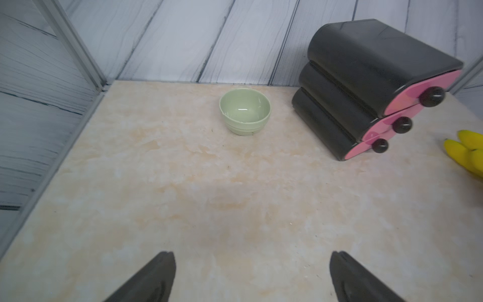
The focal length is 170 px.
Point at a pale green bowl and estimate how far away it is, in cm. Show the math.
Pixel: (243, 128)
Endpoints: (223, 119), (269, 101)
Span in the image = √((269 - 223)² + (119 - 101)²) = 49 px
Physical span ≈ 10.8 cm
Depth = focal length × physical span / span in the image = 170 × 10.8 / 49 = 37.5 cm
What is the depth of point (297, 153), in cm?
36.9
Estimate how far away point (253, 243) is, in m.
0.266
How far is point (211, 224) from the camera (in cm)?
27.6
